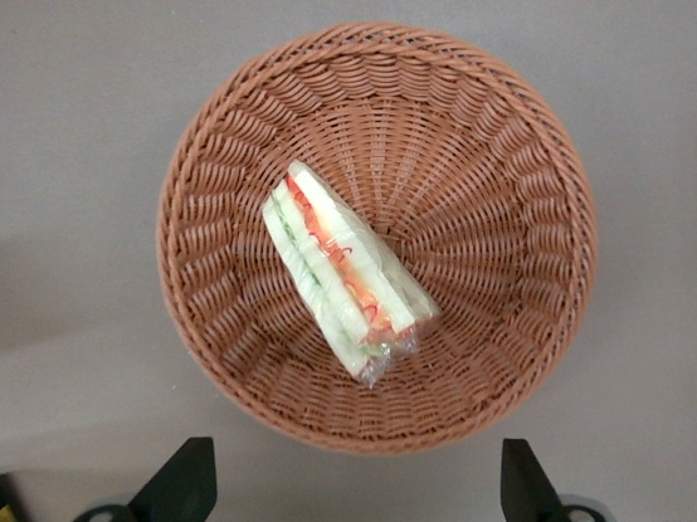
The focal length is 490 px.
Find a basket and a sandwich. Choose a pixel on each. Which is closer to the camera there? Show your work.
Basket: pixel (521, 170), depth: about 33.8 cm
Sandwich: pixel (346, 278), depth: about 27.9 cm
Compare the depths: 27.9 < 33.8
Closer to the camera: sandwich
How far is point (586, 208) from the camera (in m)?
0.313
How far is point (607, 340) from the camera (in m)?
0.404
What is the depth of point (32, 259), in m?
0.377
